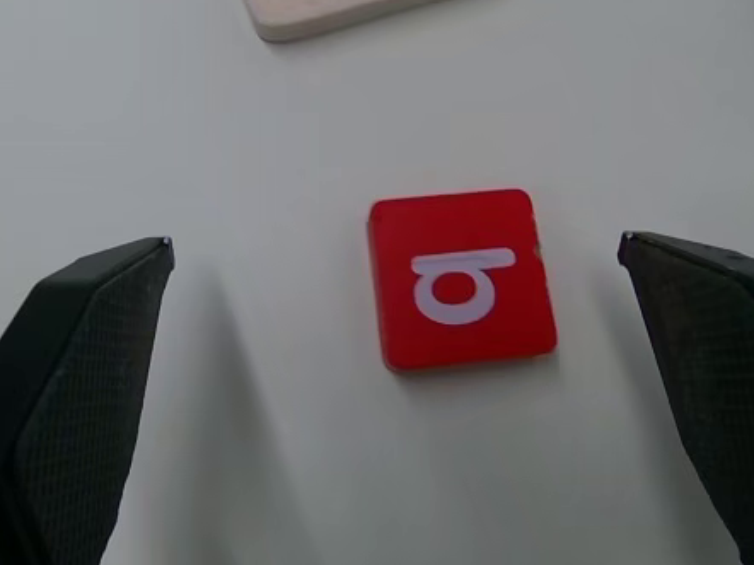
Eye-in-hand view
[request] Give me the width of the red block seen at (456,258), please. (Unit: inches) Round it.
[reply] Around 1 inch across.
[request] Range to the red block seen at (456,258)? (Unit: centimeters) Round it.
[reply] Estimated at 12 centimeters.
